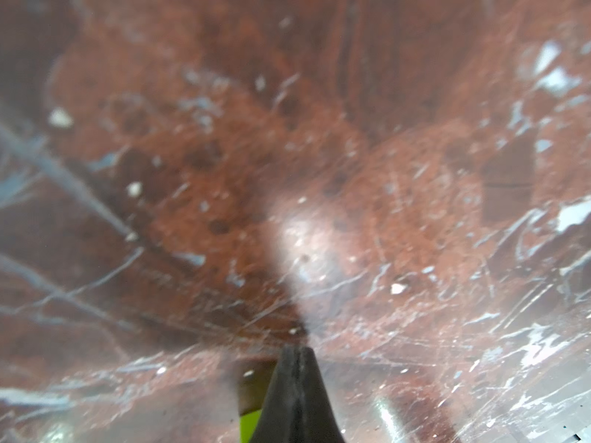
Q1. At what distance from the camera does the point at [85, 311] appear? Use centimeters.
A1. About 6.5 cm.

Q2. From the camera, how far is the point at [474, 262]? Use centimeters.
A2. About 9.7 cm.

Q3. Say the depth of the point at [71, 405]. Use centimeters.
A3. About 8.2 cm.

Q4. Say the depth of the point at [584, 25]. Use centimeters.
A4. About 5.9 cm.

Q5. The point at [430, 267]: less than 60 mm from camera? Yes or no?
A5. No.

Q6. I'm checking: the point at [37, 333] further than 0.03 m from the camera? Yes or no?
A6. Yes.

